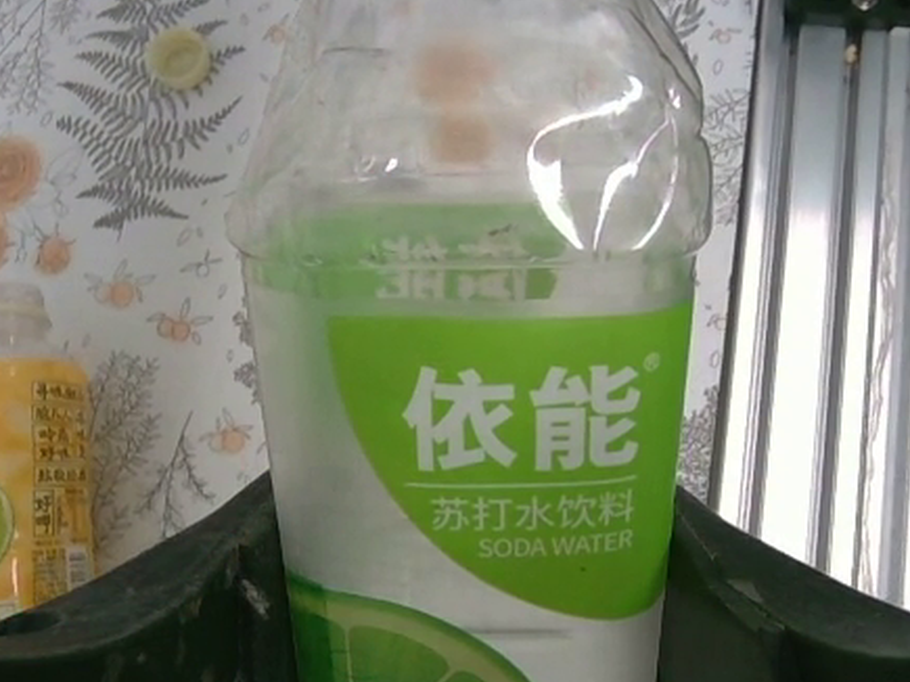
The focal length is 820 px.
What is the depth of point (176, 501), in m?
0.378
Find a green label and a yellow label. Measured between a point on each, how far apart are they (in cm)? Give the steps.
Green label: pixel (519, 434), depth: about 8.9 cm
Yellow label: pixel (7, 475), depth: about 32.7 cm
Difference in the image plane: about 19.4 cm
Depth difference = 32.7 - 8.9 = 23.8 cm
Total distance = sqrt(difference in the image plane^2 + depth difference^2) = sqrt(19.4^2 + 23.8^2) = 30.7 cm
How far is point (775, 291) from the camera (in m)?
0.375
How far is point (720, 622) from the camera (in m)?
0.088
